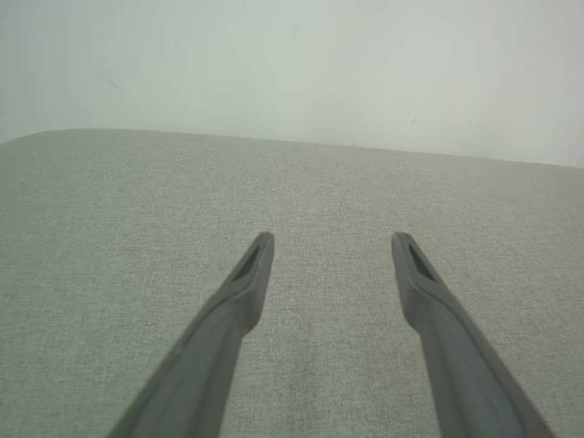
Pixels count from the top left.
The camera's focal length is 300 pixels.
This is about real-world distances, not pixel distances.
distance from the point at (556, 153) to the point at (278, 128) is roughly 666 mm
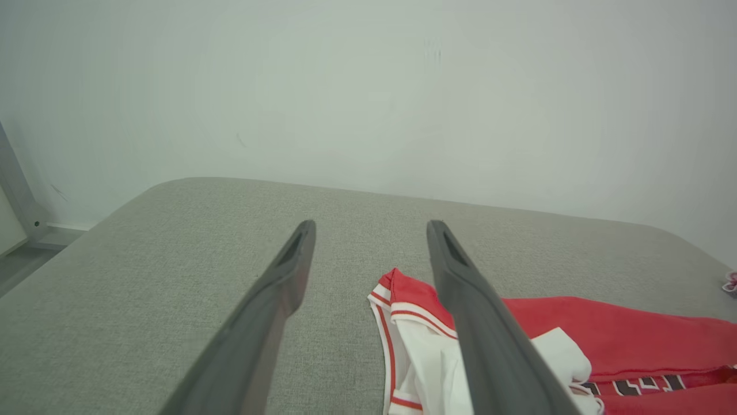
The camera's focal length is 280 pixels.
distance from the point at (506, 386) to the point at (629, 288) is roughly 408 mm
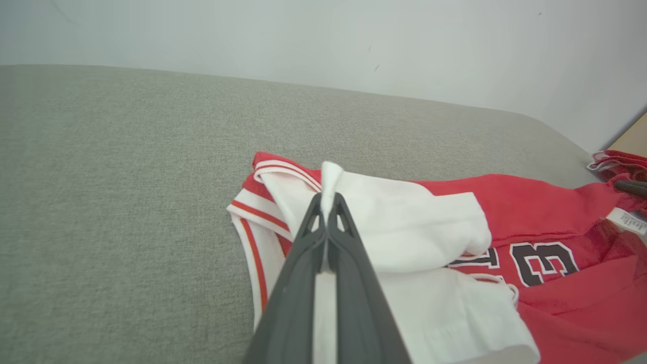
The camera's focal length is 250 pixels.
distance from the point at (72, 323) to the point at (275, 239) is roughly 103 mm
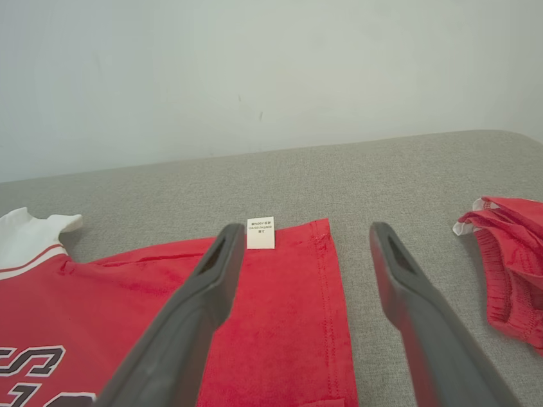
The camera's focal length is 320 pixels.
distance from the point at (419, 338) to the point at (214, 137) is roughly 599 mm
